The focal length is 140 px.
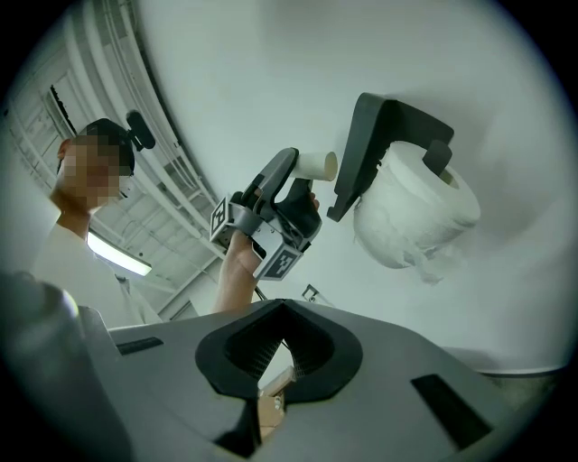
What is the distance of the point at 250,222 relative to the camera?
168 mm

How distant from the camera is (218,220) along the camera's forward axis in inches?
7.51

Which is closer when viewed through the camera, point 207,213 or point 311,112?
point 311,112

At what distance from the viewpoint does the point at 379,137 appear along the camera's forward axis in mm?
91

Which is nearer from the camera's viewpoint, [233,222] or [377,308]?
[233,222]

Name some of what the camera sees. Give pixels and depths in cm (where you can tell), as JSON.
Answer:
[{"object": "roll", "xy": [411, 216]}, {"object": "holder", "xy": [379, 144], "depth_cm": 9.9}]

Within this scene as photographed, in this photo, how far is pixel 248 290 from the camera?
186 mm

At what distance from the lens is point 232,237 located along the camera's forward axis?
19.4 cm

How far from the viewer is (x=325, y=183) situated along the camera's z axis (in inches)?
10.99

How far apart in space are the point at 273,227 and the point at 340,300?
82.7 centimetres

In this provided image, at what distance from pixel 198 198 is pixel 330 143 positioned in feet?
6.194

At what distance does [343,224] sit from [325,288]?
2.086 ft

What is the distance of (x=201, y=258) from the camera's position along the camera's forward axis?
2.029 meters

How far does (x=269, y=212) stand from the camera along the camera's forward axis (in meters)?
0.186

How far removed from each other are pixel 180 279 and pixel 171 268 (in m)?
0.310

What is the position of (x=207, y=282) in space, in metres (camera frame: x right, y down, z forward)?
(-1.422, 0.913, 2.108)

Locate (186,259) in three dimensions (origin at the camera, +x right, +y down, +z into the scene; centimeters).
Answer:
(-158.5, 44.4, 181.7)

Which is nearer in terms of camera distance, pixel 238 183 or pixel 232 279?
pixel 232 279
